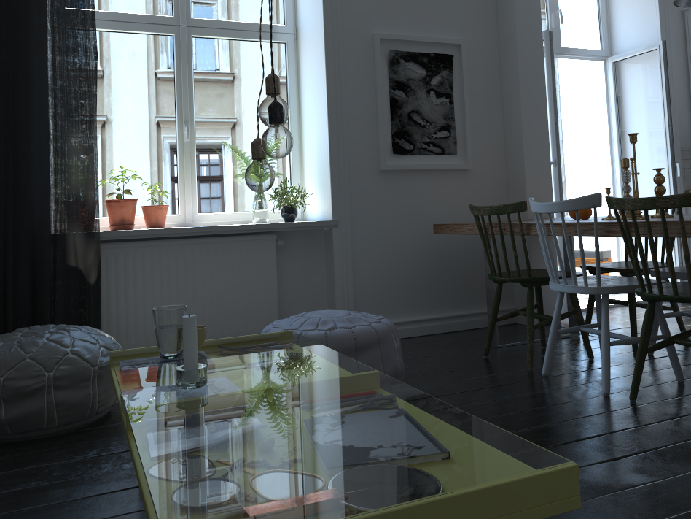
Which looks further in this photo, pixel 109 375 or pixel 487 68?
pixel 487 68

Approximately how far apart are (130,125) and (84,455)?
2.24 metres

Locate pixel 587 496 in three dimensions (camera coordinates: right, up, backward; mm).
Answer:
(662, -641, -1849)

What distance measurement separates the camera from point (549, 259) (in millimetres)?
2996

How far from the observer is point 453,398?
111 inches

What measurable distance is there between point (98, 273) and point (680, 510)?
2718 mm

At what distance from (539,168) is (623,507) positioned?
2913 mm

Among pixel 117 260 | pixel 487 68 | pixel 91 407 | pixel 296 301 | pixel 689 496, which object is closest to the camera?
pixel 689 496

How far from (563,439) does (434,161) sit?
233cm

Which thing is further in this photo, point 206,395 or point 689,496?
point 206,395

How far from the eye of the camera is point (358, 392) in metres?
7.94

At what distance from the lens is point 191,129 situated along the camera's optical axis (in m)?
4.07

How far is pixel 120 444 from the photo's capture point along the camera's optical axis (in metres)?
2.43

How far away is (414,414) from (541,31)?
5103 millimetres

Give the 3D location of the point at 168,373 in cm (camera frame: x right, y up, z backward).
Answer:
(-219, -138, -815)

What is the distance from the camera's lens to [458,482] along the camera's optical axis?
8611mm

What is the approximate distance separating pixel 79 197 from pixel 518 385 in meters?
2.33

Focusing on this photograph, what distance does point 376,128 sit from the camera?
4.06 meters

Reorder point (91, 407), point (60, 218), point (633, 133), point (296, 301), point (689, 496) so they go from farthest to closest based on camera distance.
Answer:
1. point (296, 301)
2. point (60, 218)
3. point (633, 133)
4. point (91, 407)
5. point (689, 496)

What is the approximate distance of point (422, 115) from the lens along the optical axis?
4187 mm

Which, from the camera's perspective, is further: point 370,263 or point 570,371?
point 370,263

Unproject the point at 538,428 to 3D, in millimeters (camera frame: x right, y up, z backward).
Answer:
(691, -600, -2395)

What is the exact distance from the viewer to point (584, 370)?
318cm
